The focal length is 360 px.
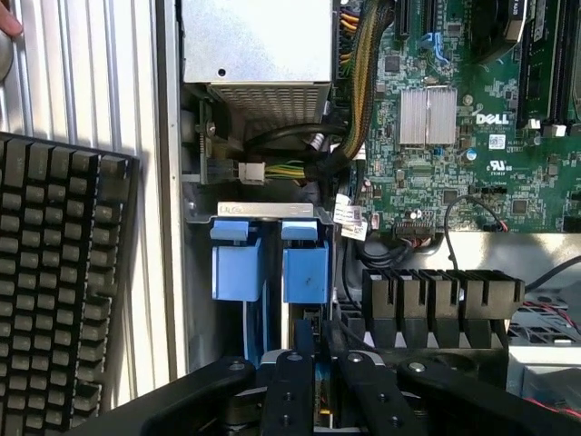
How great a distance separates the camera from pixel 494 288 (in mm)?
230

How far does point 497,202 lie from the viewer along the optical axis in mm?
297

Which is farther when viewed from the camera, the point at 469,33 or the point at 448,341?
the point at 469,33

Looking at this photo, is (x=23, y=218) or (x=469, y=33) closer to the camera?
(x=469, y=33)

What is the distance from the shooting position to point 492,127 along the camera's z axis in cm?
29.0

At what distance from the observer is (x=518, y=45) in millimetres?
283

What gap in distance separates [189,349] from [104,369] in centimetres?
22.1

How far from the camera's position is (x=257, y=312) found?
208 millimetres

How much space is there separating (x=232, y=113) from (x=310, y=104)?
43 millimetres

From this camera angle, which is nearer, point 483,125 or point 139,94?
point 483,125

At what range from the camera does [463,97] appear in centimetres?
28.8

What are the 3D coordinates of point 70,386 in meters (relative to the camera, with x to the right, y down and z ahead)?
(-0.199, 0.149, 0.320)

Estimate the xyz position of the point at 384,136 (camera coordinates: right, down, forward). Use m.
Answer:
(0.078, -0.070, 0.294)

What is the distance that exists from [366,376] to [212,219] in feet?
0.335

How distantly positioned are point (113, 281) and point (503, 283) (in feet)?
1.015

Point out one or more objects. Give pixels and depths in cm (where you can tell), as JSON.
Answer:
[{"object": "black finned heatsink", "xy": [440, 300], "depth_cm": 23.2}, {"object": "silver bracket", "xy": [263, 211], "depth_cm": 16.6}, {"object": "disk", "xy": [317, 410]}, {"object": "green motherboard", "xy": [473, 118], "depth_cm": 29.0}]

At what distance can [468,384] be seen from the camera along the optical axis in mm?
90

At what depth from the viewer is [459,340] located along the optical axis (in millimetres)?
230
